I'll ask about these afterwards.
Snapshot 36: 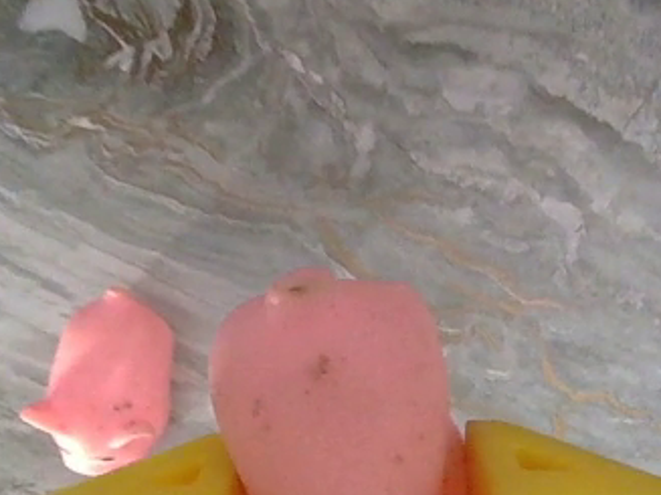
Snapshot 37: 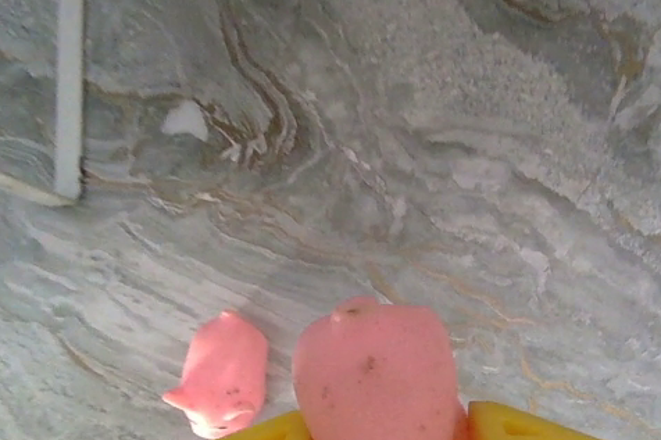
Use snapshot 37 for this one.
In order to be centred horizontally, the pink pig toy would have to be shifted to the right.
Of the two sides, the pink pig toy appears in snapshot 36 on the left.
